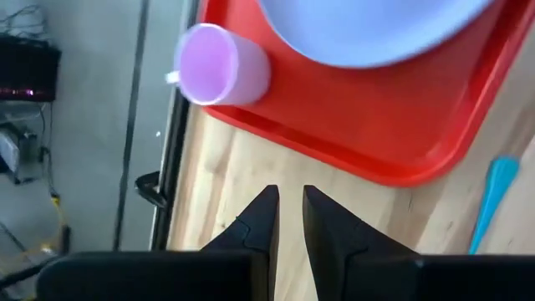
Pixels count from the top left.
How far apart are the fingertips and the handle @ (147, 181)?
About 438 millimetres
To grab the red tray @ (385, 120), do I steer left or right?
Right
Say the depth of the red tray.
About 293 millimetres
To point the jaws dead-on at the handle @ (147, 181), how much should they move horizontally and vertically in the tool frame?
Left: 229 millimetres, down: 156 millimetres
